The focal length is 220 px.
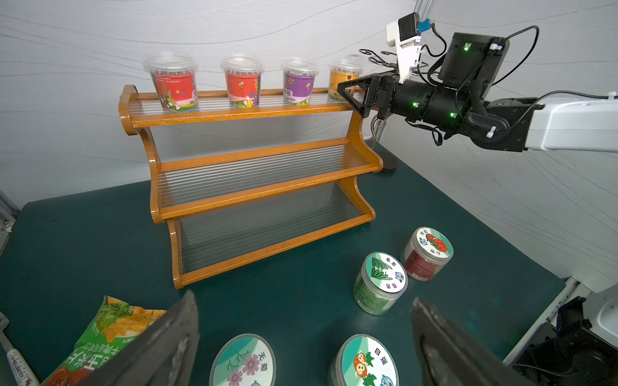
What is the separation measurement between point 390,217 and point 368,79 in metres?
0.408

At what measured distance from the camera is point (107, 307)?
359 mm

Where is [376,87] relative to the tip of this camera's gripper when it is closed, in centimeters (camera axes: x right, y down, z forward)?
(11.1, -19.5, 24.4)

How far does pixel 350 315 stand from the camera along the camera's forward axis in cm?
42.6

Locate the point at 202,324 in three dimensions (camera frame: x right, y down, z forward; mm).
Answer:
(-183, 229, 385)

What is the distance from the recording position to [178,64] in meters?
0.304

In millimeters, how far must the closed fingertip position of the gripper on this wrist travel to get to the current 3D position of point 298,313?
369

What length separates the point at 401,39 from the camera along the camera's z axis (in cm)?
32.6

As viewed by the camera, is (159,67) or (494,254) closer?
(159,67)

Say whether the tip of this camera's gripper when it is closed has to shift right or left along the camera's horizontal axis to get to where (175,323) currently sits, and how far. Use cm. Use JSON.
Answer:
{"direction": "left", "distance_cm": 4.8}

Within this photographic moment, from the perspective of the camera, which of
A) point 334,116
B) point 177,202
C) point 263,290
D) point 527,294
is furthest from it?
point 334,116

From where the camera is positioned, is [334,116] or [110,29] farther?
[334,116]

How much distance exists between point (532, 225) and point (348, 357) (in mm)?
661

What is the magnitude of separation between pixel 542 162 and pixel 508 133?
45.5 centimetres

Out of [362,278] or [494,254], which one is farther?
[494,254]

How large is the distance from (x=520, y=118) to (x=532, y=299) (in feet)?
1.571

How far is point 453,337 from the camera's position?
71mm

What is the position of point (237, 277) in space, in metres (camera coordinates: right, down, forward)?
(-0.143, 0.179, 0.454)

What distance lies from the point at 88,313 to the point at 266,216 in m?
0.363

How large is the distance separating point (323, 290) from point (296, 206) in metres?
0.230

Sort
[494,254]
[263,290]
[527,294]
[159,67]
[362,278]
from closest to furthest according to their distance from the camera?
[159,67] < [362,278] < [263,290] < [527,294] < [494,254]

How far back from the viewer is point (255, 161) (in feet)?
1.635

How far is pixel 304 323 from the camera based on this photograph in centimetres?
40.6

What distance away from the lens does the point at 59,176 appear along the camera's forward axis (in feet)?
1.759

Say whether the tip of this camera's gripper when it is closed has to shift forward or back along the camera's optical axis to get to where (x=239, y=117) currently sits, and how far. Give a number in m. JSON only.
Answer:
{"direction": "forward", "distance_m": 0.254}

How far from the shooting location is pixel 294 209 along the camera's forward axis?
605 mm

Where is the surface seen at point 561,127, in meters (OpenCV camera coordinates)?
(0.299, -0.064, 0.252)
